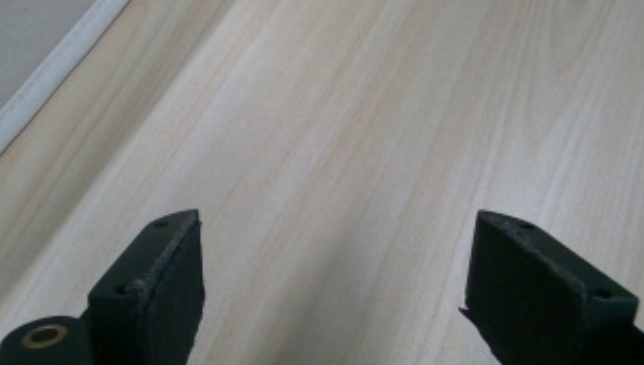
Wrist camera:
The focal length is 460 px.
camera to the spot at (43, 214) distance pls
15.2 centimetres
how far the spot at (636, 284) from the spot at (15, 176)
22.3 centimetres
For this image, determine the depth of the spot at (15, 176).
15.6 centimetres
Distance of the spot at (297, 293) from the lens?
15.2 centimetres
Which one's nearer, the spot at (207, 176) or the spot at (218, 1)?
The spot at (207, 176)
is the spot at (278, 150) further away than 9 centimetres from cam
Yep
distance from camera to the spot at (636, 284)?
16.9 centimetres
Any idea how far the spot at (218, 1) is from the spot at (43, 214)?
11.1 centimetres
